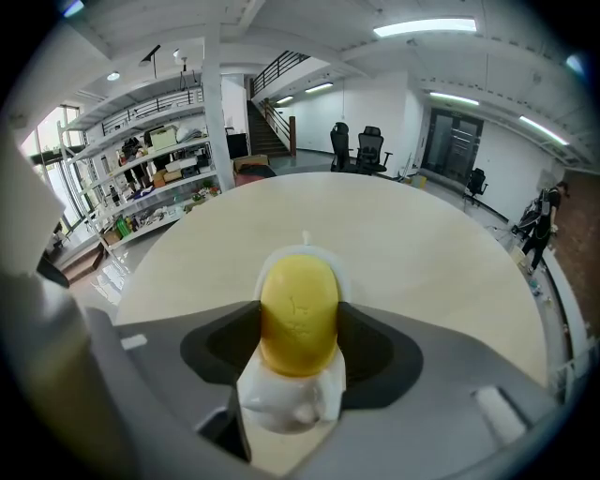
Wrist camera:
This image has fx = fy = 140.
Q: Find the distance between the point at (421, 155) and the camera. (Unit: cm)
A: 353.2 centimetres.
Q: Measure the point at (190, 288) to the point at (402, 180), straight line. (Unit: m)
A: 4.370 metres.
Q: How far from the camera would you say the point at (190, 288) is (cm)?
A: 17.5 centimetres.
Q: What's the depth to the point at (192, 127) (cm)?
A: 120.6 centimetres.
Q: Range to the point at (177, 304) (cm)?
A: 15.2 centimetres.
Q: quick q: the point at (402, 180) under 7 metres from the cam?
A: Yes.
